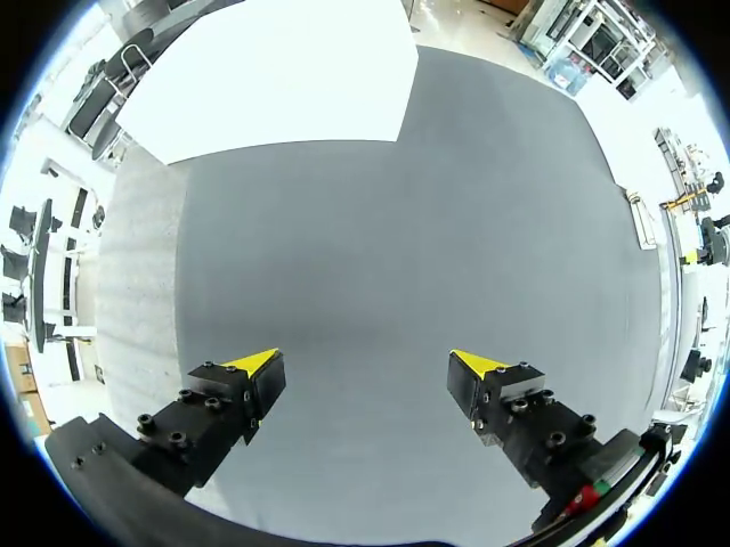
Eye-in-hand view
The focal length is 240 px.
Query: Please tell me the depth of pixel column 451, row 440 as seen from the camera. Measure in cm. Roughly is fine. Don't use digits.
Result: twenty-four centimetres
Query: What's the depth of pixel column 529, row 298 in this frame? Measure in cm. Roughly is fine. Don't use digits.
Result: twenty-seven centimetres
Query: How far is pixel column 361, row 147 from me, looking through this camera? Measure in cm. Roughly is fine. Don't use digits.
Result: twenty-nine centimetres
Query: For my depth test, please say which of pixel column 569, row 277 and pixel column 353, row 112 is the farther object.
Result: pixel column 569, row 277
Query: If I'm looking through this camera, how far away is pixel column 395, row 374? Measure in cm. Roughly is fine. Don't use digits.
Result: twenty-five centimetres
Query: Pixel column 353, row 112 and pixel column 286, row 329: distance? Measure in cm. Roughly is fine. Don't use digits.
Result: twenty-six centimetres
Query: How far does pixel column 286, row 329 lie from the point of view of this shot? Measure in cm. Roughly is fine. Don't use digits.
Result: twenty-five centimetres
